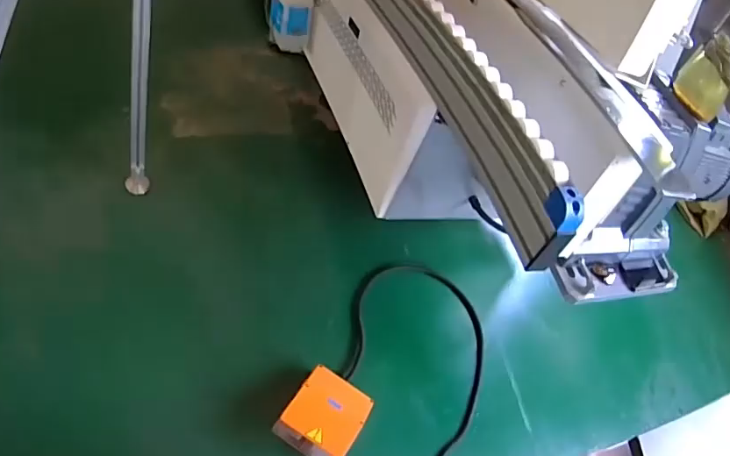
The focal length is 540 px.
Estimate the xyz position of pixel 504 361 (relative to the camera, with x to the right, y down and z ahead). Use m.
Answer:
(0.465, 0.409, 1.666)

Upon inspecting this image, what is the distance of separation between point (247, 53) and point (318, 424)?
63.71 inches

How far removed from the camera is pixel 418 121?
1409 millimetres

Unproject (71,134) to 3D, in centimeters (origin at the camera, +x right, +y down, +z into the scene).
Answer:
(-83.7, -28.7, 138.7)

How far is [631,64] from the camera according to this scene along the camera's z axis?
33.86 inches

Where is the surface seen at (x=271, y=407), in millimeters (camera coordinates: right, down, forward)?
(-229, 463, 1328)

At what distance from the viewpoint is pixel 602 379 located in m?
1.745

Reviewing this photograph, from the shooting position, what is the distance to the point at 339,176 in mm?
1935

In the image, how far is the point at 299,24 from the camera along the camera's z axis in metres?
1.839

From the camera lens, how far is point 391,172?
1.509 meters

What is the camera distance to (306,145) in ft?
6.377

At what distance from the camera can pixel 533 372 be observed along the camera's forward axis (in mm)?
1676

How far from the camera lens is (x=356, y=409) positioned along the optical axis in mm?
1267

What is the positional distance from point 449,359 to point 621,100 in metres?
0.922
